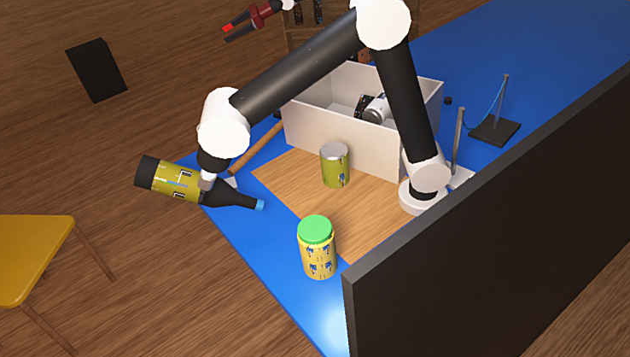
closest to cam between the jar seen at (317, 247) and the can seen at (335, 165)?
The jar
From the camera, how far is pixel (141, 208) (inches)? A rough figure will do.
98 inches
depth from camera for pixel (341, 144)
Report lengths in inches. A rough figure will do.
44 inches
